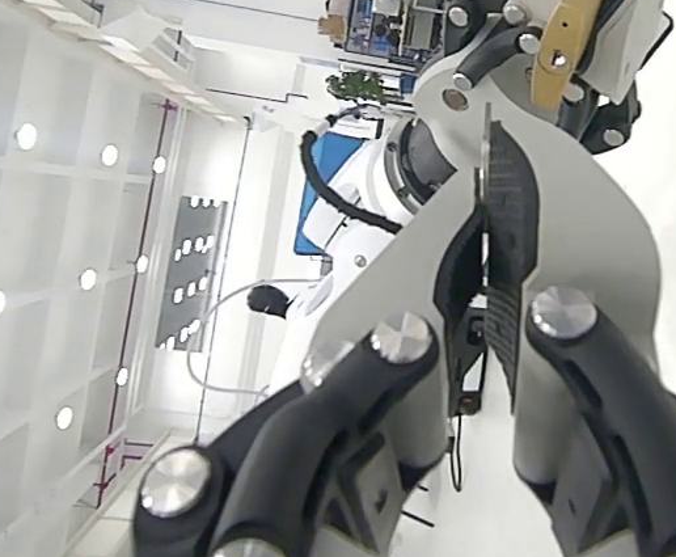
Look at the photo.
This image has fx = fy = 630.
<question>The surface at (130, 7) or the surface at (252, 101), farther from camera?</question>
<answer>surface at (252, 101)</answer>
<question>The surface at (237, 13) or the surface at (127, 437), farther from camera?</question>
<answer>surface at (127, 437)</answer>
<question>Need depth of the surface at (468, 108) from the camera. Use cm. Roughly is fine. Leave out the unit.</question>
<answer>24</answer>
